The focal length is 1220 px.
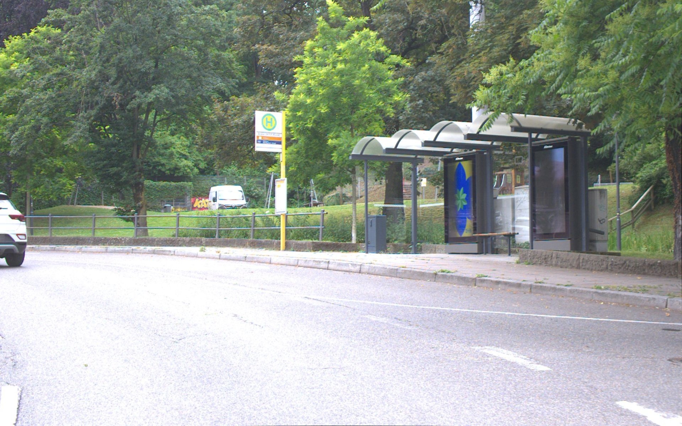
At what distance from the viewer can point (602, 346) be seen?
39.4ft

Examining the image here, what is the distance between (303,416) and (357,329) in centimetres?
493

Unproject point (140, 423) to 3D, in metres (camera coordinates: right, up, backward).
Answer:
(-1.34, -1.44, -8.23)

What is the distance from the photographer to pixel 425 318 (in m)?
14.5

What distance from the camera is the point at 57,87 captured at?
127ft

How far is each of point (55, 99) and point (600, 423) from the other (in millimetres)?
32168

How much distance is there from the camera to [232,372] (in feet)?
34.6

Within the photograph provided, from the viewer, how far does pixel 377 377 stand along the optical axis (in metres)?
10.2

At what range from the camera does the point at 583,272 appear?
20.8m

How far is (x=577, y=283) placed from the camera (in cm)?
1818

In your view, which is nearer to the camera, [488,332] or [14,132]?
[488,332]

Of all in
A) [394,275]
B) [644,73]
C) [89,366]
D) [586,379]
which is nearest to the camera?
[586,379]

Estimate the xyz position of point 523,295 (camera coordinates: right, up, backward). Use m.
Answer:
(2.69, -1.26, -17.78)

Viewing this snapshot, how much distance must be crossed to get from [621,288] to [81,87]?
2595 centimetres

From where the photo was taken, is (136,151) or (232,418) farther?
(136,151)

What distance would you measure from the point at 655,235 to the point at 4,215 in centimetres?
2161

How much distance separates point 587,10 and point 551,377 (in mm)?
8594

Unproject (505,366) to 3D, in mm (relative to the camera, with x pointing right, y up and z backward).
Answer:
(1451, -1366, -10587)

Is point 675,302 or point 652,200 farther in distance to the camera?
point 652,200

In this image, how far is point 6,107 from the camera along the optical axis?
4460cm

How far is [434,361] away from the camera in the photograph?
11.0 m

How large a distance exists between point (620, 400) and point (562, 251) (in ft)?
43.7

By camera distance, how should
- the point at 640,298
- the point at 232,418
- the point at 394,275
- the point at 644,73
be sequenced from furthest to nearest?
the point at 394,275 → the point at 640,298 → the point at 644,73 → the point at 232,418
